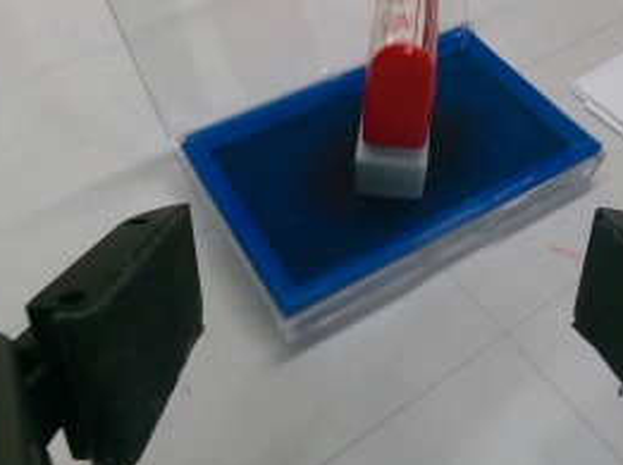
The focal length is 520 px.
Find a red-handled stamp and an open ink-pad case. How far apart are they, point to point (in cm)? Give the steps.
Red-handled stamp: pixel (399, 101), depth ≈ 15.0 cm
Open ink-pad case: pixel (328, 256), depth ≈ 16.7 cm
Difference across the image ≈ 4.9 cm
Depth difference = 16.7 − 15.0 = 1.7 cm
Straight-line distance = √(difference across the image² + depth difference²) = √(4.9² + 1.7²) = 5.2 cm
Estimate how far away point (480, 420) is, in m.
0.156
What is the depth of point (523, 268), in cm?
18.4
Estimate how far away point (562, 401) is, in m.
0.159
